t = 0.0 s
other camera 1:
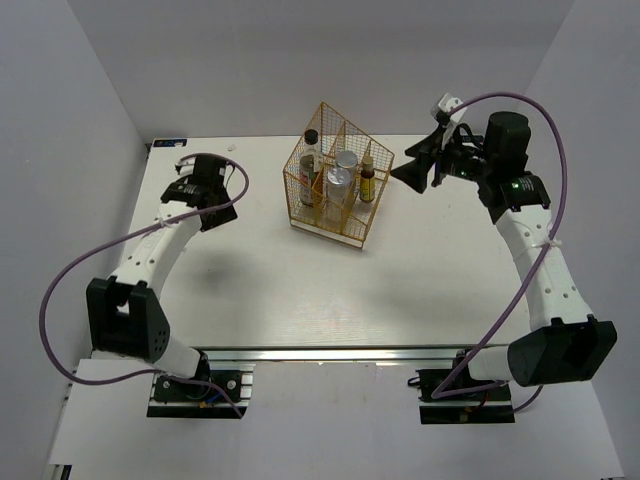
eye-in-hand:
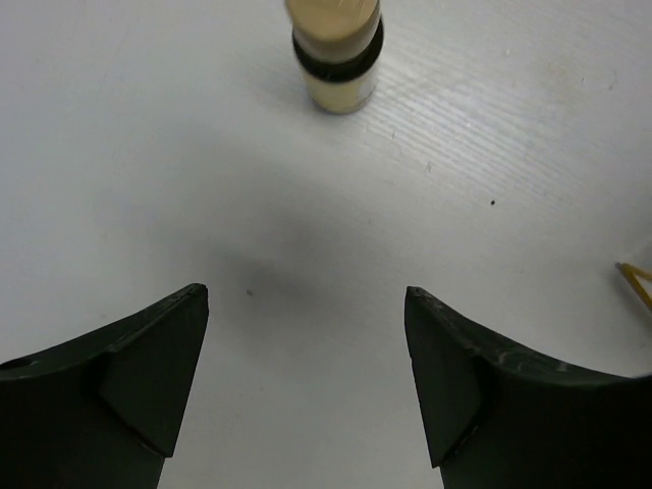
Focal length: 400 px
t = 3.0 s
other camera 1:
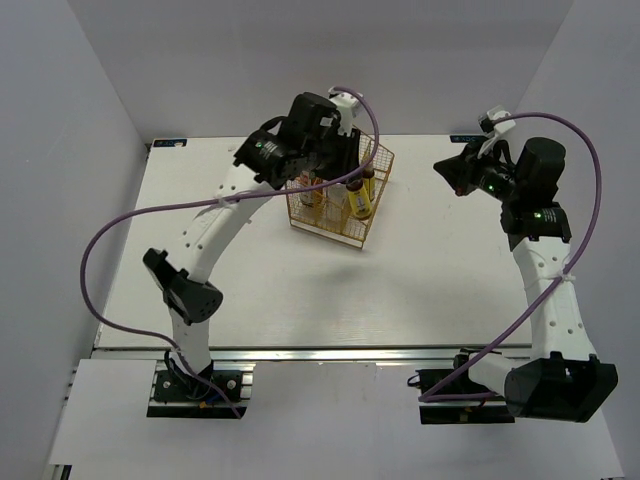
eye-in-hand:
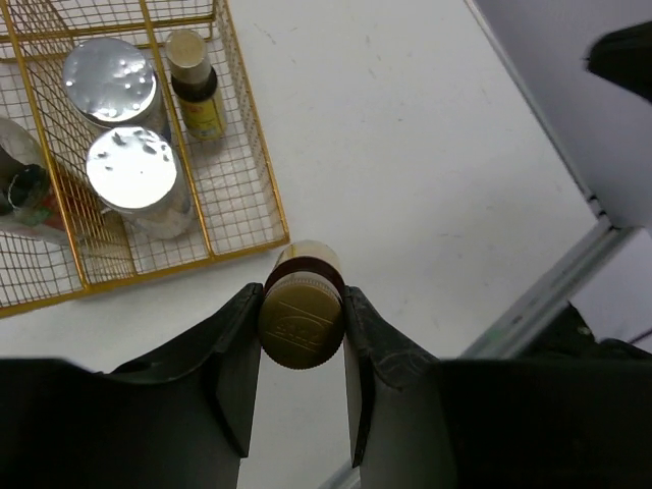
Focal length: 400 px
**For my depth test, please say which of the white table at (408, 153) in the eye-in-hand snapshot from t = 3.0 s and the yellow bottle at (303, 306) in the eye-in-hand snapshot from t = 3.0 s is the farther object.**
the white table

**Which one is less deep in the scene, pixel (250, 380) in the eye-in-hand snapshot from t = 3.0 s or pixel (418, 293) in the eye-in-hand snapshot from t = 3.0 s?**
pixel (250, 380) in the eye-in-hand snapshot from t = 3.0 s

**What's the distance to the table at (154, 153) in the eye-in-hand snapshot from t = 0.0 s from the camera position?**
278 millimetres

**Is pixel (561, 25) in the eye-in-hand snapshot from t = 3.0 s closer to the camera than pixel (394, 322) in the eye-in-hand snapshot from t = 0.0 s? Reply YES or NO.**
NO

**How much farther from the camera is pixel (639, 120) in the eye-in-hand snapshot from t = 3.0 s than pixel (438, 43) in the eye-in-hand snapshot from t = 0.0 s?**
280 millimetres

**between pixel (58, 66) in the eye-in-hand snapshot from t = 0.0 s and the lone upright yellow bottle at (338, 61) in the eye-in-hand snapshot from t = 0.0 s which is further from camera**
pixel (58, 66) in the eye-in-hand snapshot from t = 0.0 s

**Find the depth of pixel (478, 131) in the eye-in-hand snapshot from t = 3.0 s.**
554 millimetres

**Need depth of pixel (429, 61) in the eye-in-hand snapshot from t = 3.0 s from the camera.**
539 millimetres

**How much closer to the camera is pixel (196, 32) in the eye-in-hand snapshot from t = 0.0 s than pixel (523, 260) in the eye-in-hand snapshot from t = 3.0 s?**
307 millimetres

